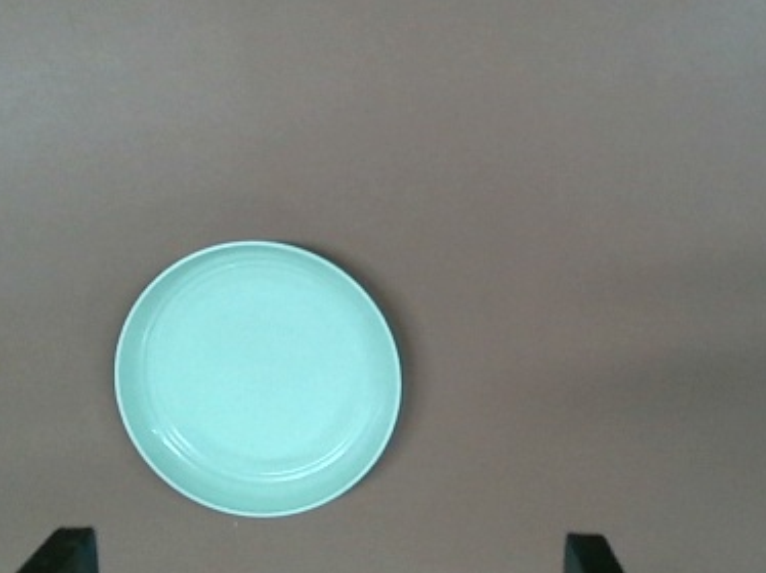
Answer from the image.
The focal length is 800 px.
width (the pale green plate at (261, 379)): 0.20 metres
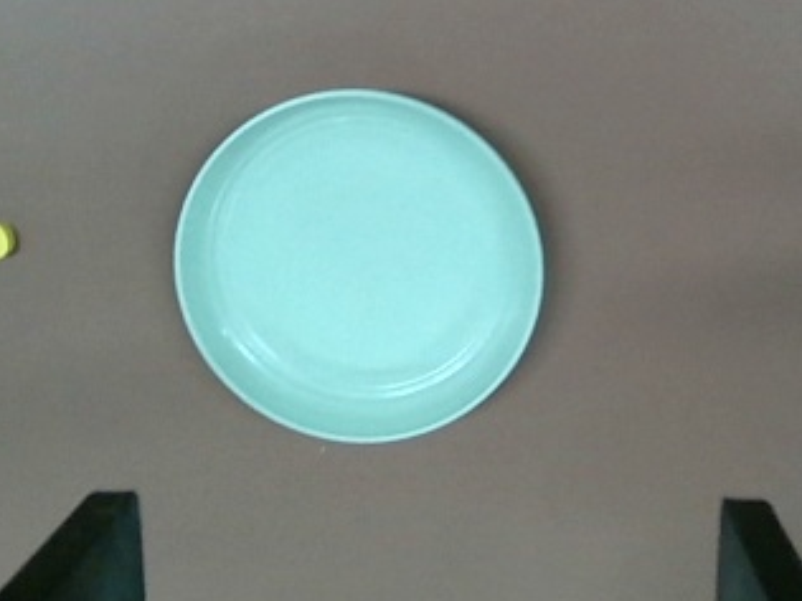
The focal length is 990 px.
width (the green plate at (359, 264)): 0.20 metres
